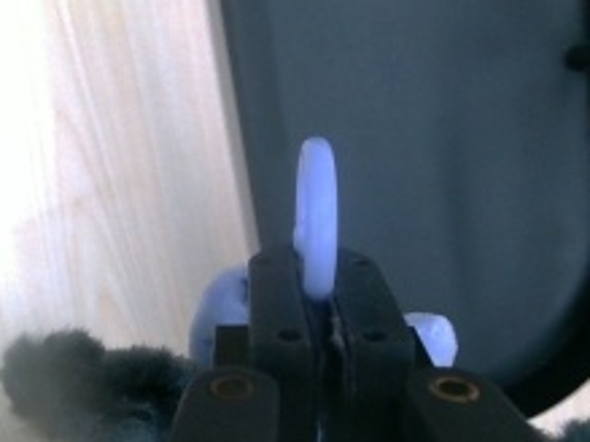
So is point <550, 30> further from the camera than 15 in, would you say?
no
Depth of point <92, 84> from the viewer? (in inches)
roughly 9.8 in
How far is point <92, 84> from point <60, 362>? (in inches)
roughly 5.1 in
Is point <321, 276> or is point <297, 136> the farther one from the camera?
point <297, 136>
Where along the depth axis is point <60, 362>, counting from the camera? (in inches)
roughly 10.6 in
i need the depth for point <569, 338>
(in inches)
roughly 10.7 in
